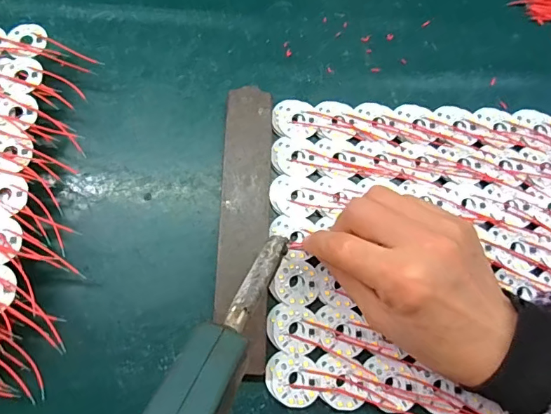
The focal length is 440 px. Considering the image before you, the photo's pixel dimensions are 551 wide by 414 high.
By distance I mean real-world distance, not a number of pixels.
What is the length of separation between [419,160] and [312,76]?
4.21 inches

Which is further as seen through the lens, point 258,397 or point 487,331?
point 258,397

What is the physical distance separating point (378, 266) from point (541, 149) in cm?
19.3

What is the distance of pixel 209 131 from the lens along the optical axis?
1.111 ft

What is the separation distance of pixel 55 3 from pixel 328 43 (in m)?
0.234

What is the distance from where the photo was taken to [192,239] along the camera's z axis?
316 millimetres

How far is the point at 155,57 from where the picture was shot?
350 mm

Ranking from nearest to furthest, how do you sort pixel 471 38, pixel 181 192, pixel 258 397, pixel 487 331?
pixel 487 331 < pixel 258 397 < pixel 181 192 < pixel 471 38

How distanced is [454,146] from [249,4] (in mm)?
203

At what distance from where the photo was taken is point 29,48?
310 millimetres

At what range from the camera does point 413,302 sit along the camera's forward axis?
0.232 m

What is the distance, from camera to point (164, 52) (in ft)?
1.153

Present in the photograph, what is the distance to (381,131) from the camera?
1.122 ft

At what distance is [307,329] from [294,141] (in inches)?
5.34

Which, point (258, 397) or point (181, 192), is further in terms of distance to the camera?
point (181, 192)

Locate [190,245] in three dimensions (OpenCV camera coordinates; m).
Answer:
(-0.062, 0.028, 0.315)

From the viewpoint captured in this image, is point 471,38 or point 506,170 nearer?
point 506,170

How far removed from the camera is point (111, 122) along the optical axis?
13.08 inches

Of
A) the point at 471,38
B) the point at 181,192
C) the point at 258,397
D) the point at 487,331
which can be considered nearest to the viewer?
the point at 487,331

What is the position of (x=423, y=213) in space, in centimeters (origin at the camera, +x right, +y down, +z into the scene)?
(8.4, 0.3, 26.3)

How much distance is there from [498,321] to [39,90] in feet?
1.074

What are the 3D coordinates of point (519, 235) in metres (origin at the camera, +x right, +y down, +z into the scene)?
(0.170, 0.019, 0.328)

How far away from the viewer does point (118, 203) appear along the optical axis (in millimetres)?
316
